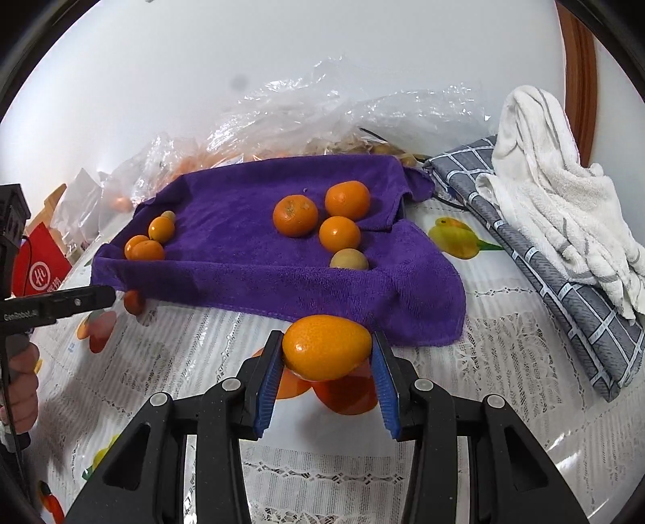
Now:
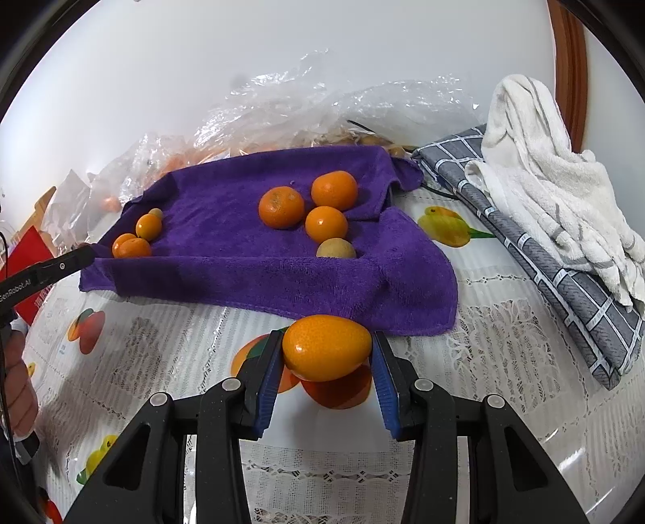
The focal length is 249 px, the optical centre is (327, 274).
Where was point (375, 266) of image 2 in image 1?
[388, 278]
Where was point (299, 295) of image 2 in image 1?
[313, 304]
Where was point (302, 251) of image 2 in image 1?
[315, 260]
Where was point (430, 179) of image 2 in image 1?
[441, 190]
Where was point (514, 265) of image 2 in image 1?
[521, 277]
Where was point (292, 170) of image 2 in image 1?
[305, 177]
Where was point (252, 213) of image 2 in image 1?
[264, 219]
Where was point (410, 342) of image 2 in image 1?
[418, 351]
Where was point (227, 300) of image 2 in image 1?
[242, 306]
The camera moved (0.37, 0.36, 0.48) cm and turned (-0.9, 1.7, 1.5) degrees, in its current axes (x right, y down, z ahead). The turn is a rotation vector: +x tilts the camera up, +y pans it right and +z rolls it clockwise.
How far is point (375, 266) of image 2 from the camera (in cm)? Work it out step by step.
Same point in image 1: (388, 278)
Lens distortion: small
With the camera's turn undone = (388, 278) rotated by (0.9, -1.7, -1.5) degrees = (380, 273)
Shift in y = 273 - 266 = 7 px, too small to triangulate
Estimated depth ≈ 13.0 cm
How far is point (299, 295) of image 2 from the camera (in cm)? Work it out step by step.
Same point in image 1: (313, 304)
Lens distortion: small
With the camera's turn undone = (313, 304) rotated by (0.9, -1.7, -1.5) degrees = (306, 301)
Shift in x = 306 - 299 = 7 px, too small to triangulate
Estimated depth ≈ 14.6 cm
